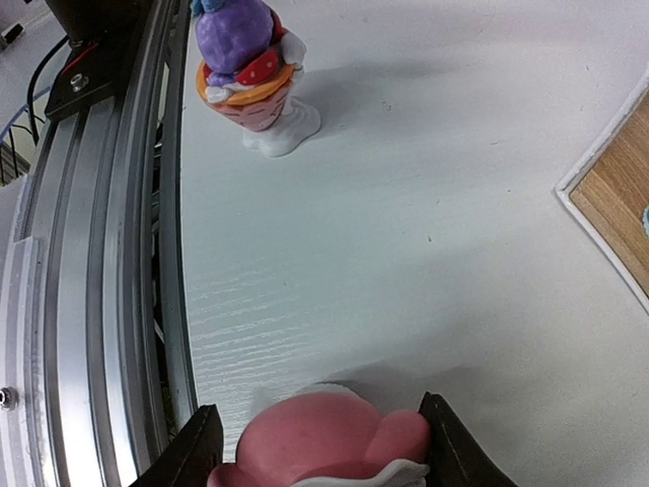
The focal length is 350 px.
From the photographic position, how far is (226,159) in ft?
0.543

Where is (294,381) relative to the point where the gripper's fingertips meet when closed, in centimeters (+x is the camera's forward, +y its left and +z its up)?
(2.7, 0.8, 0.2)

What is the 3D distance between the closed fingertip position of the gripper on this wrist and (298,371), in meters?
0.030

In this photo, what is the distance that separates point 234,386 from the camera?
12.2cm

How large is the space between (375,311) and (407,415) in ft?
0.175

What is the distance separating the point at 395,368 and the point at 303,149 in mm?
106

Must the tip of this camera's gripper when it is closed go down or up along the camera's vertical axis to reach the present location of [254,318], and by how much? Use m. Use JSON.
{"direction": "up", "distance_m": 0.023}

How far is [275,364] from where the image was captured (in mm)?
124

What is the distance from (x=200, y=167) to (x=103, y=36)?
0.552 feet

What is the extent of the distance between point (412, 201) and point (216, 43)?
0.100 metres

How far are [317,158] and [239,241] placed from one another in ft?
0.173

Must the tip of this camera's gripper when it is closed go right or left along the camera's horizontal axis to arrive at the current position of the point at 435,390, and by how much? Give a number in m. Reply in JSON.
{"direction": "right", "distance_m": 0.043}

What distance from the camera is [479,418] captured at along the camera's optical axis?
0.106 m

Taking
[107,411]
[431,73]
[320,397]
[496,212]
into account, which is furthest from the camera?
[431,73]

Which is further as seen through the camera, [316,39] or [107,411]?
[316,39]

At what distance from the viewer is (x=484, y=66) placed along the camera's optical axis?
17.6 cm

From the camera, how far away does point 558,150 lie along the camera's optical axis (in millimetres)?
147

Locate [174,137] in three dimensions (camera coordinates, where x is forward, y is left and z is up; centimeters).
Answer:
(17.7, 7.9, 6.0)

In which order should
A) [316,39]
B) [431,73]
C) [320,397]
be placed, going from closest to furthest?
1. [320,397]
2. [431,73]
3. [316,39]

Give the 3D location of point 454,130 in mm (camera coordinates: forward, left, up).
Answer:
(158, -68, 56)

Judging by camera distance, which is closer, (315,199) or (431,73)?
(315,199)

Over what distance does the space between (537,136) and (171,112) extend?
207 mm

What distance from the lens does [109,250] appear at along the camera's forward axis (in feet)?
0.468

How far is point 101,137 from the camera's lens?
6.80 inches

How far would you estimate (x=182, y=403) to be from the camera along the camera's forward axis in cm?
12.1

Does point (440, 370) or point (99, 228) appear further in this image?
point (99, 228)

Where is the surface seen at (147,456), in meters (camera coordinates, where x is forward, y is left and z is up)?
(0.108, 0.066, -0.083)
